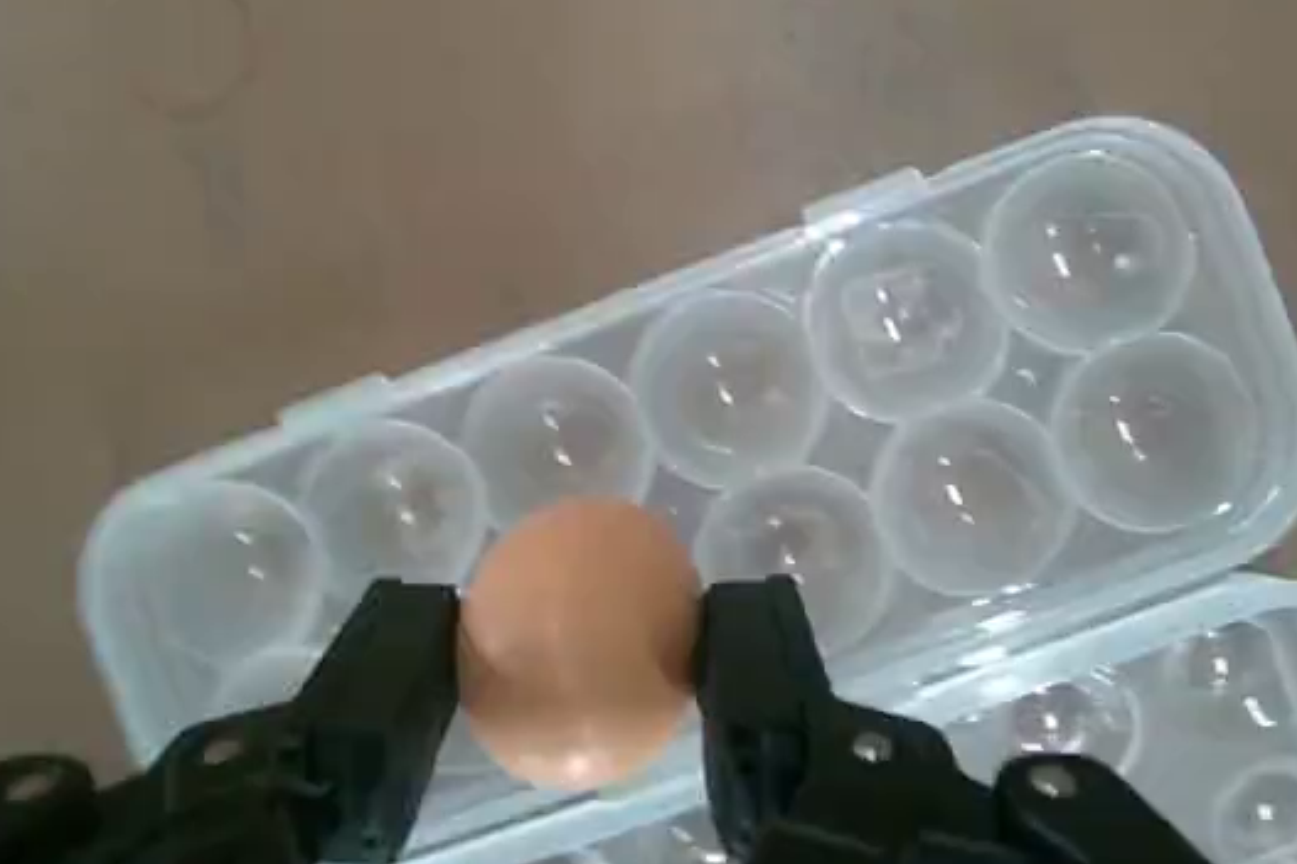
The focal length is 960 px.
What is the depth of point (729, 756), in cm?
10.6
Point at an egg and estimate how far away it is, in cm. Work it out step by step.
Pixel: (579, 604)
Endpoints: (562, 786), (591, 499)
Apparent size = sqrt((591 - 562)**2 + (786 - 499)**2) = 288 px
True size ~ 4.0 cm
Depth = focal length * true size / apparent size = 960 * 4.0 / 288 = 13.3 cm
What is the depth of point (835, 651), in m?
0.245
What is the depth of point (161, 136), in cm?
28.6
